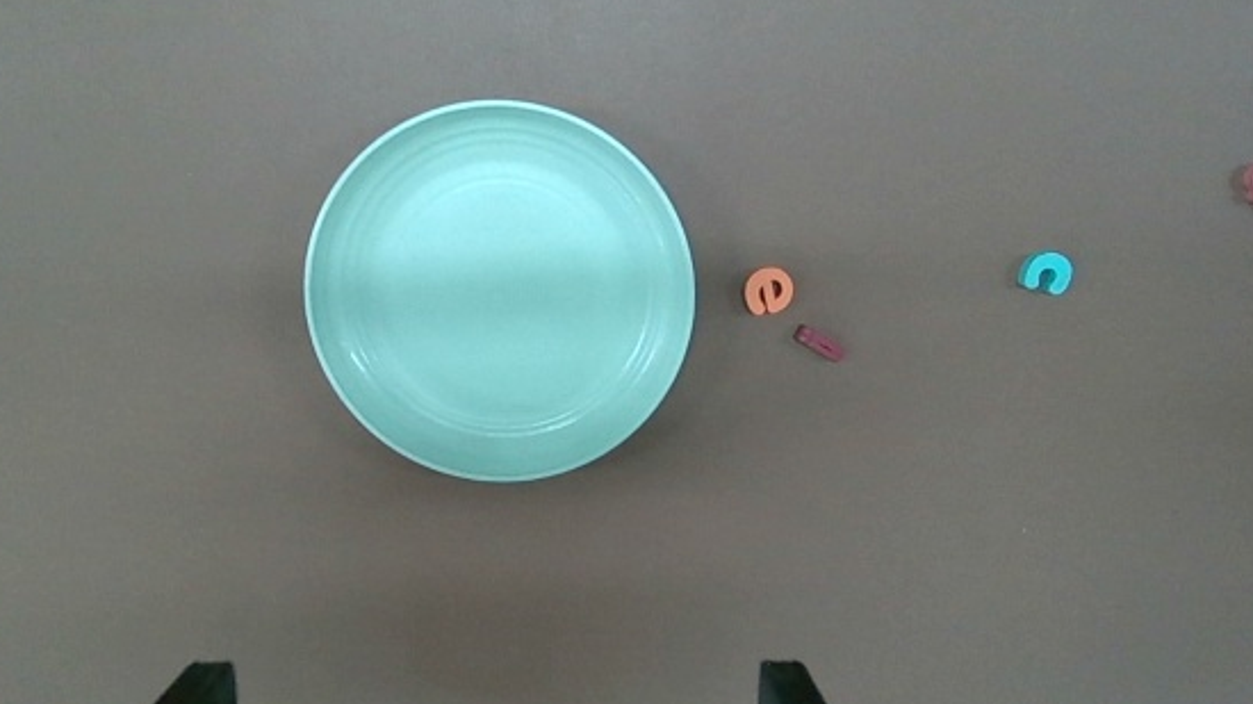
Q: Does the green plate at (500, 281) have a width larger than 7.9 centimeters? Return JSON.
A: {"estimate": true}
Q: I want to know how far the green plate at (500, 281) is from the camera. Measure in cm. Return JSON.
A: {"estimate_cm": 46.7}
